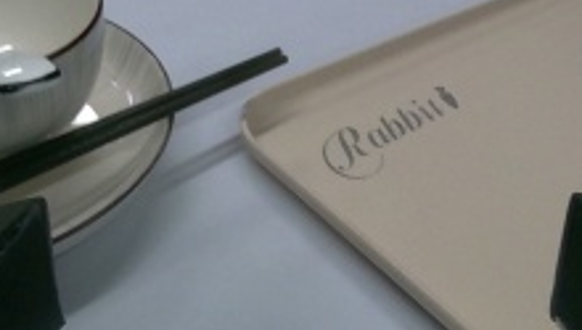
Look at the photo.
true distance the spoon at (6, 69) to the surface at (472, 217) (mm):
195
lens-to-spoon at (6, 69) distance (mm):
153
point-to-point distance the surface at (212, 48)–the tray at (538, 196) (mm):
187
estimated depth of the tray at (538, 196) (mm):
275
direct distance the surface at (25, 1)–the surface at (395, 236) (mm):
187
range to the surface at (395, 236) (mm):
242
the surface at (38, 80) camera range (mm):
150
